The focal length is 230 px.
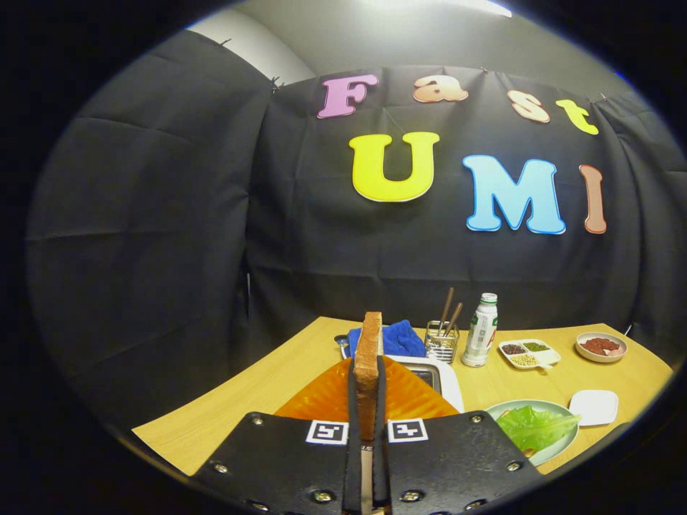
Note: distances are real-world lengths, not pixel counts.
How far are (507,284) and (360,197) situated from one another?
58.7 cm

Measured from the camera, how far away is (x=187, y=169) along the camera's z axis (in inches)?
25.17

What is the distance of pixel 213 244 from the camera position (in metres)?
0.79

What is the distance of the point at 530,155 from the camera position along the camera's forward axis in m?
0.55

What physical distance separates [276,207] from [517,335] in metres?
1.01

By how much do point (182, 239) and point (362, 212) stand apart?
63.3 cm

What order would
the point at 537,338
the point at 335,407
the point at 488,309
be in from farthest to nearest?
the point at 537,338 → the point at 488,309 → the point at 335,407

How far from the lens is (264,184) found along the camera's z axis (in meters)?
0.89

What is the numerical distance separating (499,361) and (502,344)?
0.08 metres

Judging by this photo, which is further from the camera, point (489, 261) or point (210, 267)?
point (210, 267)

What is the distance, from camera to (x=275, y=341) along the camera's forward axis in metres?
0.90

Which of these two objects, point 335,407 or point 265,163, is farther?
point 265,163

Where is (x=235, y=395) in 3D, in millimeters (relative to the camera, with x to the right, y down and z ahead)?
(-216, 292, 334)

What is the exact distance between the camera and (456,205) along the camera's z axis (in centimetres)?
66.2

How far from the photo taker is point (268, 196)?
881mm

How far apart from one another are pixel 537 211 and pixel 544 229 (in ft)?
0.24

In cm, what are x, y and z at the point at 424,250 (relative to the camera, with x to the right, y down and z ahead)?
(25.1, -2.6, 69.9)

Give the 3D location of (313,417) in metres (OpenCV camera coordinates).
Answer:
(-0.015, 0.073, 0.073)

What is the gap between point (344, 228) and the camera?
778 millimetres

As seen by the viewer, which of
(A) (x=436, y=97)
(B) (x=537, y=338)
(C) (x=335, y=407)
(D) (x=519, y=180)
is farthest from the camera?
(A) (x=436, y=97)

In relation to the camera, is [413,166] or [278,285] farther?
[278,285]

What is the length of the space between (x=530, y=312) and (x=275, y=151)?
1.21m

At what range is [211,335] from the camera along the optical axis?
29.76 inches
